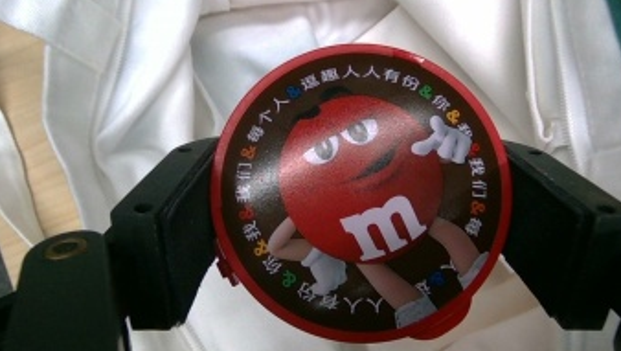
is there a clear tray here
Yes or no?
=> No.
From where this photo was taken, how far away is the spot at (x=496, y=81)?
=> ~0.198m.
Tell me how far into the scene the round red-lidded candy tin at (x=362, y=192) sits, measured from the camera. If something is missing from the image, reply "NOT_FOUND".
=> ~0.074m.
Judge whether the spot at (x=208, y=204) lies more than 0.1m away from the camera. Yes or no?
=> No.
